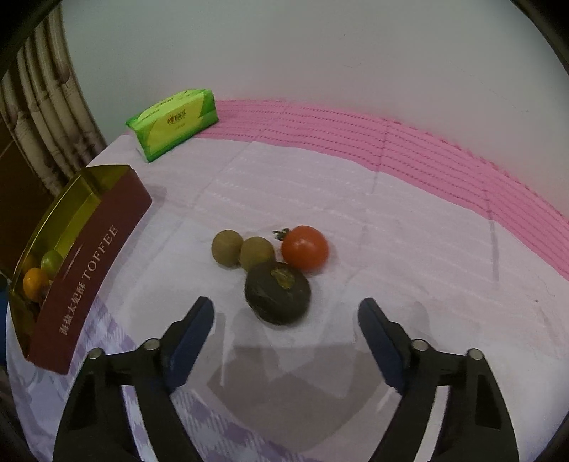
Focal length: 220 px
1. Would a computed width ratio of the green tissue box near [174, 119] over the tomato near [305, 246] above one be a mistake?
No
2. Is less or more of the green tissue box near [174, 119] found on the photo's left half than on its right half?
More
